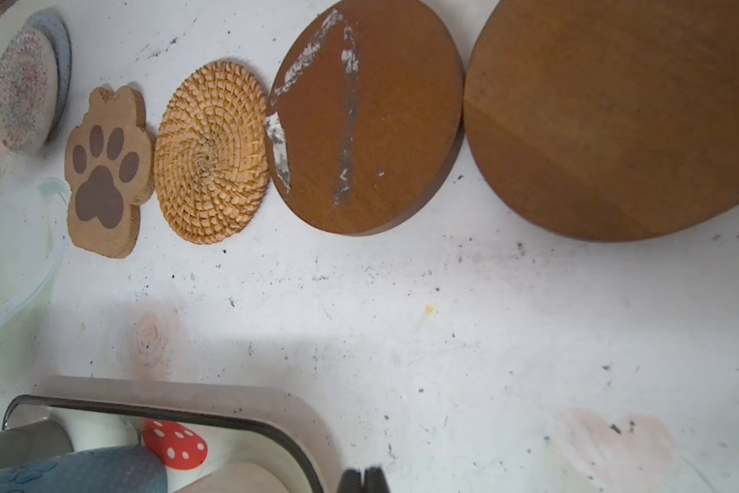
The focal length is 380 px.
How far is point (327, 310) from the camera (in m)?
0.202
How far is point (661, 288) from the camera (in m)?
0.136
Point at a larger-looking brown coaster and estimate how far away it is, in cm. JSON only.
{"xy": [363, 139], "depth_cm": 18.0}
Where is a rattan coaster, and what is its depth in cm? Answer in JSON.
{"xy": [210, 169], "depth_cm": 23.8}
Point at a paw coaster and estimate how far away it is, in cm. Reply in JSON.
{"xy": [109, 144], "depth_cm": 28.8}
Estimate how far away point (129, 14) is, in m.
0.289
